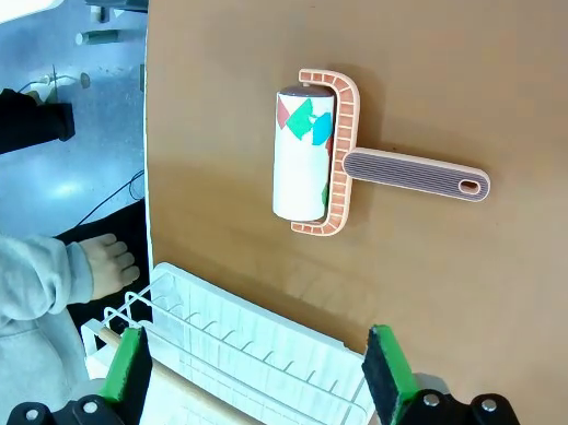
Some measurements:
> Which sits closer to the camera, the person located at x=108, y=267 or the lint roller located at x=335, y=154, in this frame? Format: JSON
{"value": "lint roller"}
> Give me the range from the camera to the rack located at x=240, y=365. [centimeters] Format: JSON
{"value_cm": 45.6}
> camera distance: the spot at pixel x=30, y=202 less than the spot at pixel x=16, y=66? Format: JSON
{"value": false}
> Say which is nearer to the lens: the spot at pixel x=517, y=71 or the spot at pixel x=377, y=280. Format: JSON
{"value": "spot at pixel x=517, y=71"}
